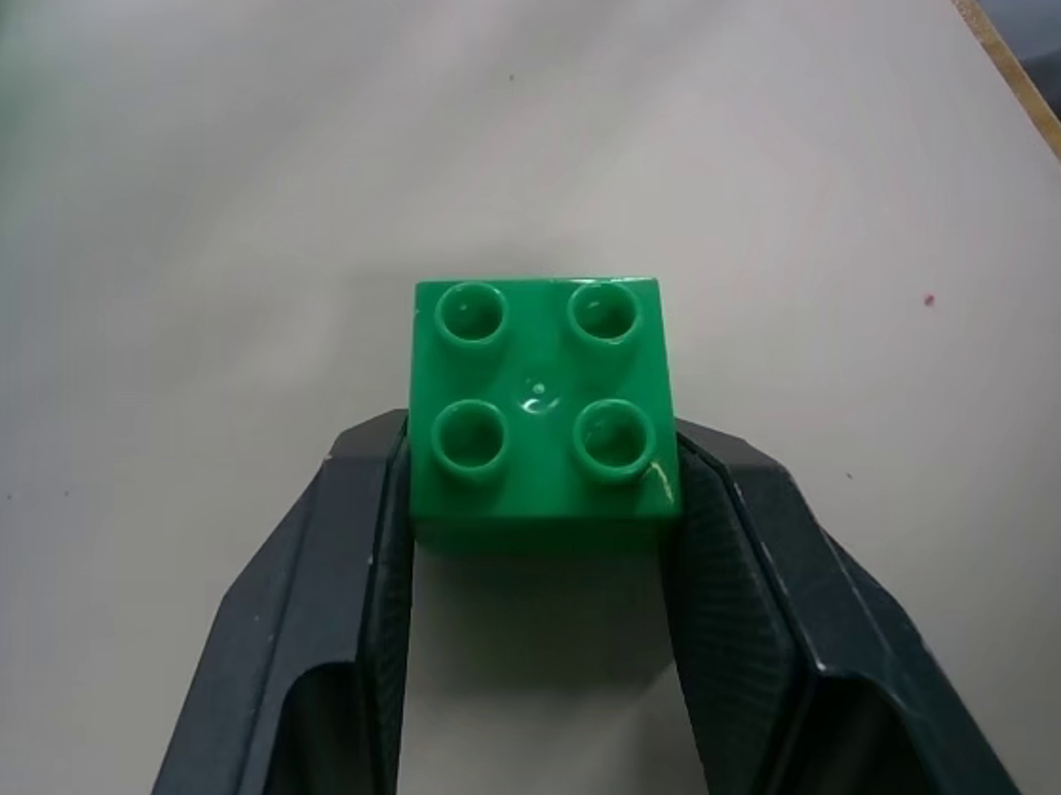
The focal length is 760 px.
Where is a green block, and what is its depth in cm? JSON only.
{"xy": [540, 417], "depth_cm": 8.6}
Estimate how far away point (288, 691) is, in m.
0.059
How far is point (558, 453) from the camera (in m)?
0.084
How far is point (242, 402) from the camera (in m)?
0.117
